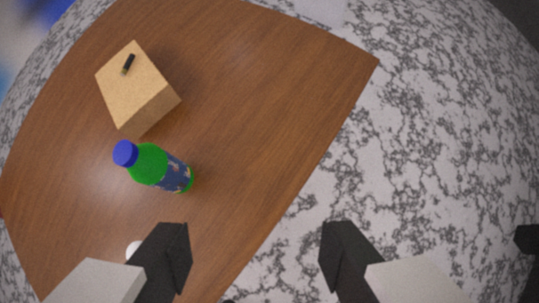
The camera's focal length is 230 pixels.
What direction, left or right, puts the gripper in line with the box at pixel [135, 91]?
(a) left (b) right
a
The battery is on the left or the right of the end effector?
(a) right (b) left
b
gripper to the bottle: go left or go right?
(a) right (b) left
b
